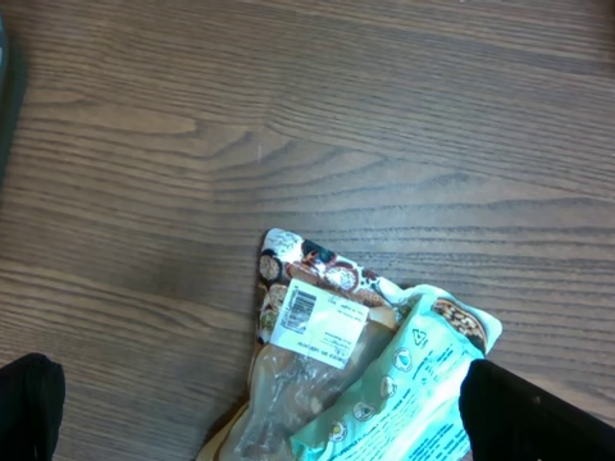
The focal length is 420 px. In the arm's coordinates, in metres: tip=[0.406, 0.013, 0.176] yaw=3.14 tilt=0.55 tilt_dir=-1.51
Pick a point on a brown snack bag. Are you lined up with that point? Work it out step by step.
Brown snack bag: at (313, 319)
Going straight down, the gripper lands at: (265, 313)
Error right in the picture ≈ 0.028 m
Error up in the picture ≈ -0.003 m
Picture right, in the arm's axes = (cos(yaw), sin(yaw)) = (cos(3.14), sin(3.14)) = (-1.000, 0.002)
Picture up, in the arm's axes = (-sin(yaw), cos(yaw)) = (-0.002, -1.000)
Move = error right × picture right + error up × picture up = 0.028 × (-1.000, 0.002) + (-0.003) × (-0.002, -1.000) = (-0.028, 0.003) m
Target = tip + move = (0.406, 0.013) + (-0.028, 0.003) = (0.378, 0.016) m
Distance to move = √((-0.028)² + 0.003²) = 0.028 m
Lined up (within 0.02 m)? 0.028 ≥ 0.02, so no
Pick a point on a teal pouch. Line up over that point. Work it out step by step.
Teal pouch: at (408, 383)
Going straight down, the gripper lands at: (265, 313)
Error right in the picture ≈ 0.078 m
Error up in the picture ≈ -0.036 m
Picture right, in the arm's axes = (cos(yaw), sin(yaw)) = (cos(3.14), sin(3.14)) = (-1.000, 0.002)
Picture up, in the arm's axes = (-sin(yaw), cos(yaw)) = (-0.002, -1.000)
Move = error right × picture right + error up × picture up = 0.078 × (-1.000, 0.002) + (-0.036) × (-0.002, -1.000) = (-0.078, 0.036) m
Target = tip + move = (0.406, 0.013) + (-0.078, 0.036) = (0.328, 0.049) m
Distance to move = √((-0.078)² + 0.036²) = 0.086 m
Already lined up (within 0.02 m)? 0.086 ≥ 0.02, so no
